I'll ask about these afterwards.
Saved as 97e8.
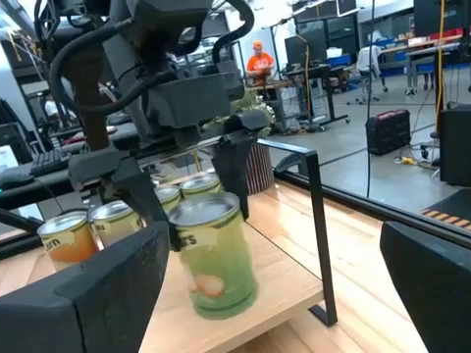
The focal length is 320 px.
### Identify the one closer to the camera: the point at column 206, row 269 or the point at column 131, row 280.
the point at column 131, row 280

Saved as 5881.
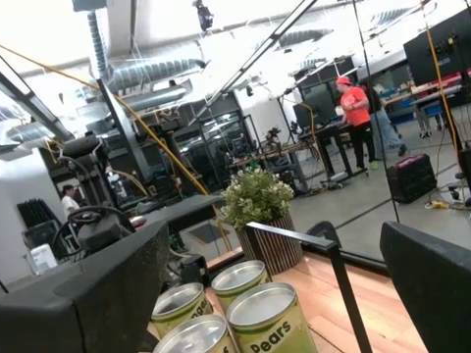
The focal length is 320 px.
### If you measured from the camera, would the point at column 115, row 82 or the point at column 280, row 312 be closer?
the point at column 280, row 312

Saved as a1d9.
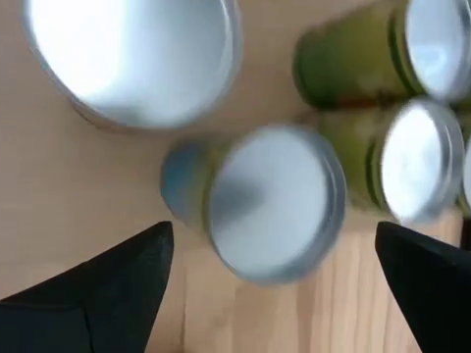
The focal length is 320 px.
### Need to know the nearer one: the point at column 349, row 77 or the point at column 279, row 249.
the point at column 279, row 249

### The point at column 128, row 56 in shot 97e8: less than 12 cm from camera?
no

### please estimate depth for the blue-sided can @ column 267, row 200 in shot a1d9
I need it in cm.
approx. 14.1 cm

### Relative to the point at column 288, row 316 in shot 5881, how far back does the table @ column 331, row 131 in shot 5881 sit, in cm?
approx. 419.2 cm

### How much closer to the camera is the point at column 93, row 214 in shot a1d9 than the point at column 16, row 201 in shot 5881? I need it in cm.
447.9 cm

